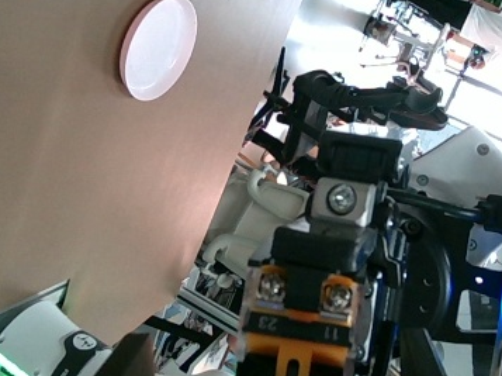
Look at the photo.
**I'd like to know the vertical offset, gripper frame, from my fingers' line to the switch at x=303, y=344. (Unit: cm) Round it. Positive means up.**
1

